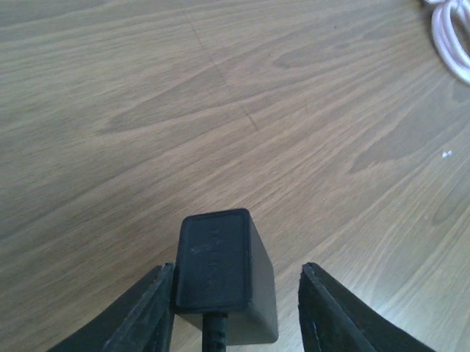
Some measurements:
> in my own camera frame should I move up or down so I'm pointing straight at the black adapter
up
